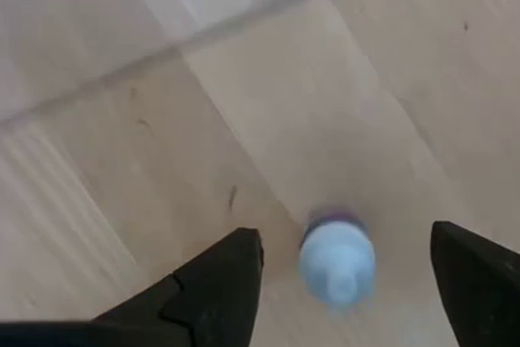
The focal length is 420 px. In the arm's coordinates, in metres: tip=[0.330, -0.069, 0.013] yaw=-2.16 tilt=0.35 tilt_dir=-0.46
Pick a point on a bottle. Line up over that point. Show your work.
Bottle: pixel (336, 249)
Going straight down, the gripper lands at: (346, 235)
Offset right in the image ~ -0.003 m
Offset up in the image ~ -0.003 m
Image right, in the arm's axes = (cos(yaw), sin(yaw)) = (cos(-2.16), sin(-2.16)) = (-0.556, -0.831)
Image up, in the arm's axes = (-sin(yaw), cos(yaw)) = (0.831, -0.556)
Move = offset right * image right + offset up * image up = -0.003 * (-0.556, -0.831) + (-0.003) * (0.831, -0.556) = (-0.001, 0.004) m
Target = tip + move = (0.330, -0.069) + (-0.001, 0.004) = (0.329, -0.065) m
Length of the move = sqrt((-0.001)**2 + 0.004**2) = 0.004 m
Lined up to begin with (within 0.02 m)? 0.004 < 0.02, so yes
